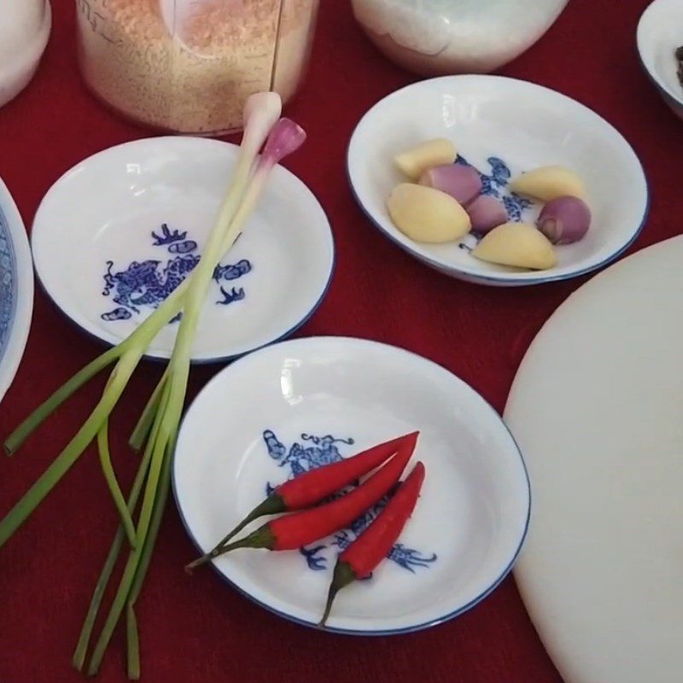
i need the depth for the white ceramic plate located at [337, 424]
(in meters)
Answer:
0.510 m
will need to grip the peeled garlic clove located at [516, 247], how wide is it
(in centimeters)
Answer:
1.6 cm
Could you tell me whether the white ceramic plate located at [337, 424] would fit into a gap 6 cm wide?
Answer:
no
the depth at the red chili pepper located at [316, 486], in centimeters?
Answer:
46.8 cm
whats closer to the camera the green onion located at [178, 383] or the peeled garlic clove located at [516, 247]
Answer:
the green onion
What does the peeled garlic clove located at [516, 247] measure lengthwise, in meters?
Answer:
0.029 m
